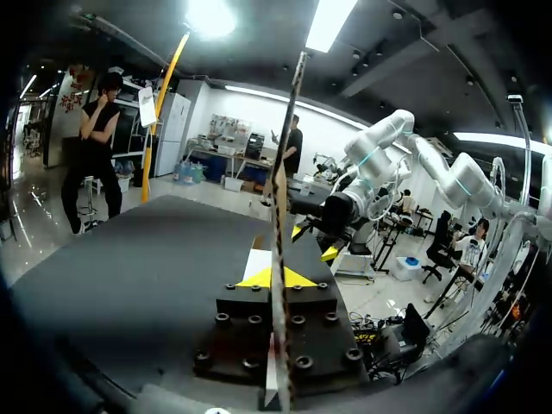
Question: What's the z-distance of the spot at <215, 87> from the camera? (Unit: meters)
Answer: around 4.25 m

Question: What's the z-distance of the spot at <331, 68> from the camera? (Unit: meters)
Answer: around 3.04 m

Question: What's the z-distance of the spot at <388, 80> from the camera? (Unit: meters)
Answer: around 2.59 m

Question: What's the z-distance of the spot at <317, 128> from the camera? (Unit: meters)
Answer: around 4.60 m

